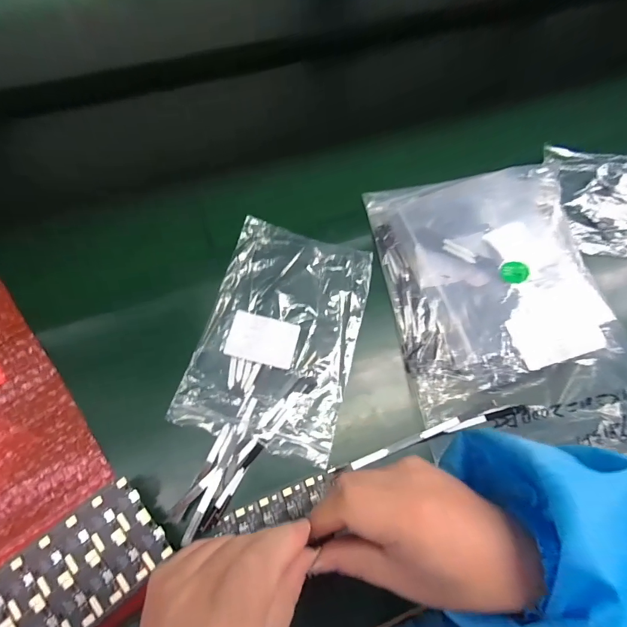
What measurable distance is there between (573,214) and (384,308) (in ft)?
0.922

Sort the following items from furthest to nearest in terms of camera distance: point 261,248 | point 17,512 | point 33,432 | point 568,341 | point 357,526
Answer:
point 261,248 > point 568,341 > point 33,432 > point 17,512 > point 357,526

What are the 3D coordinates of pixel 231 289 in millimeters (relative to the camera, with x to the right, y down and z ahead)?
(-91, -24, 386)

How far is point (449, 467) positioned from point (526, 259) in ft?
0.806

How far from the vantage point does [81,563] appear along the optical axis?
24.1 cm

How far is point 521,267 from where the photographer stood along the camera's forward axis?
38.1 cm

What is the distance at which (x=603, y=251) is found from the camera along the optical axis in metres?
0.484

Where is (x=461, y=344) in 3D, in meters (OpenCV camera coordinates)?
(0.145, 0.034, 0.370)

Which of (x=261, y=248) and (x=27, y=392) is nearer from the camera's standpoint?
(x=27, y=392)

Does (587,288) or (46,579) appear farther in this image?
(587,288)

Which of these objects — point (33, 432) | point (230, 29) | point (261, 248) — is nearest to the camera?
point (33, 432)

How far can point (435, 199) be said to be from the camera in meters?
0.446

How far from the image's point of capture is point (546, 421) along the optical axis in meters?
0.339

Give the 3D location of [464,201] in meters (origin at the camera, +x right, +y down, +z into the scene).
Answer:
(0.167, -0.123, 0.439)

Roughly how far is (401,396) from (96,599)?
1.017ft

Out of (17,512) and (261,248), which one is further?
(261,248)

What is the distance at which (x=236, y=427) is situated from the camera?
12.77 inches

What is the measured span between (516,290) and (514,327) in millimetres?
38

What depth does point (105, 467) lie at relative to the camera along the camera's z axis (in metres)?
0.294

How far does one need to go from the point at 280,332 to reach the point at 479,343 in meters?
0.196

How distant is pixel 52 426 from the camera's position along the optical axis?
30.0 cm

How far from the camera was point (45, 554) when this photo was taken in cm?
24.0

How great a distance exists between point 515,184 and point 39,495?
57.6 cm
